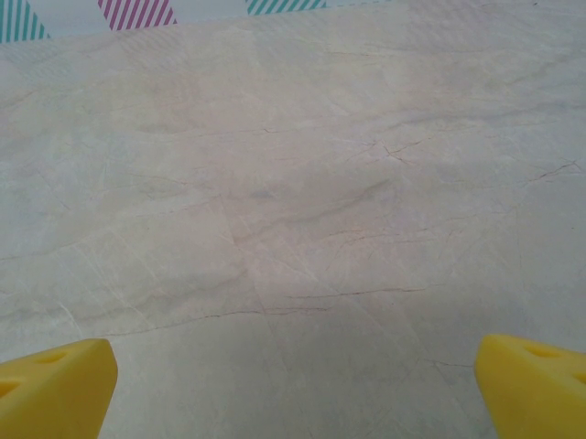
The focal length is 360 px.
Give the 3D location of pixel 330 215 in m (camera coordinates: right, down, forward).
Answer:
(0.024, -0.003, 0.201)

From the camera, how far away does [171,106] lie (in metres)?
0.294

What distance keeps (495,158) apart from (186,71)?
0.867ft

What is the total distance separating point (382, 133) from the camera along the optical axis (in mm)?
236

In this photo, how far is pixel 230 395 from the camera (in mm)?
151

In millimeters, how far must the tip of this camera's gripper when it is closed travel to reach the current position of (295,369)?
67

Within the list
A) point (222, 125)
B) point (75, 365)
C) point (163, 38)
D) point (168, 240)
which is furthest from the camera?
point (163, 38)

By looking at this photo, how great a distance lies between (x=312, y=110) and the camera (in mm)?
262

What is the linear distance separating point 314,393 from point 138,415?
0.247 feet

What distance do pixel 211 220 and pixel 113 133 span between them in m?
0.138

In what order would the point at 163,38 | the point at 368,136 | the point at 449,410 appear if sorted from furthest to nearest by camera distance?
the point at 163,38 > the point at 368,136 > the point at 449,410

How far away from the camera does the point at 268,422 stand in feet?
0.467

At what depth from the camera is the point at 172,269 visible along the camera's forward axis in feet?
0.639

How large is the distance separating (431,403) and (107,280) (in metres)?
0.170

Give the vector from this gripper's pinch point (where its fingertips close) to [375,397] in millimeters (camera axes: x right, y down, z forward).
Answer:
(33, 35, 49)

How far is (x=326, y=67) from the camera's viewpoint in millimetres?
295

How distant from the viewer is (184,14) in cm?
40.4

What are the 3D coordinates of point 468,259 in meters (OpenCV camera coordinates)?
(0.086, 0.019, 0.172)

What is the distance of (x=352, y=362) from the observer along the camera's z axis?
0.497 ft

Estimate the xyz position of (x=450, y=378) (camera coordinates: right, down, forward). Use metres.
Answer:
(0.064, 0.063, 0.142)

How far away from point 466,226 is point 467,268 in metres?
0.025

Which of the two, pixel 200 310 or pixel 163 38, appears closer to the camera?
pixel 200 310

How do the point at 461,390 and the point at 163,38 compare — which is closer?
the point at 461,390

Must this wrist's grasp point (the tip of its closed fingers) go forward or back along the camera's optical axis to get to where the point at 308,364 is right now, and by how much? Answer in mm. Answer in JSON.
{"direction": "forward", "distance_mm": 61}

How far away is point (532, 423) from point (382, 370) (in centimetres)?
7.7

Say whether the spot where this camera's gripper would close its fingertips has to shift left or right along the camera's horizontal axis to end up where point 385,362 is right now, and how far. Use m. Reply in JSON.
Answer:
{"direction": "right", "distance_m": 0.039}

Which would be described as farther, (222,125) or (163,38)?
(163,38)
